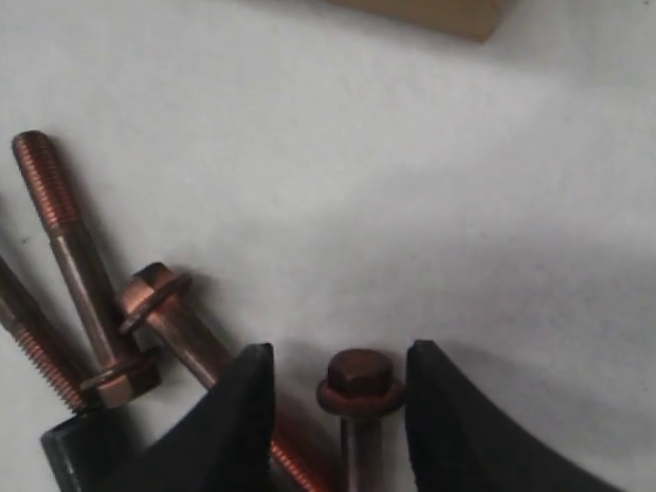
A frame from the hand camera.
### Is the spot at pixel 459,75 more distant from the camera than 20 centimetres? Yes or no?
No.

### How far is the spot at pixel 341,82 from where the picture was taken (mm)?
121 millimetres.

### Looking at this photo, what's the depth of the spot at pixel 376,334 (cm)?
12.7 centimetres.

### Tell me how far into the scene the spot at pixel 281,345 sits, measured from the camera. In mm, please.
131 millimetres.

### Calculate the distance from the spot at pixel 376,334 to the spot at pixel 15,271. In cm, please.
9.7 centimetres.

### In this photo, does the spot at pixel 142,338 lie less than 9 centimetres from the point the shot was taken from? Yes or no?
No.

